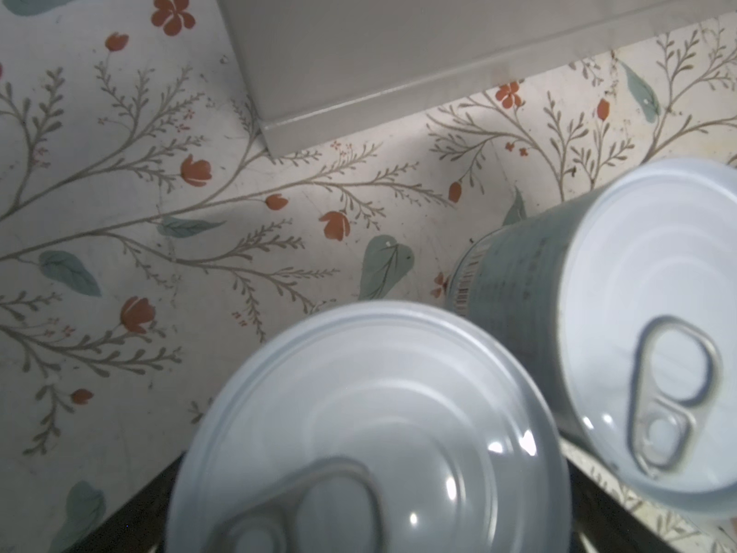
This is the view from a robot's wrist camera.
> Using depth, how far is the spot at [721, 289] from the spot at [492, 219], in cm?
7.2 centimetres
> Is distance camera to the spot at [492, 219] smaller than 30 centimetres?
Yes
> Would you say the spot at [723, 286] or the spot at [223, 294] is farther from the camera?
The spot at [223, 294]
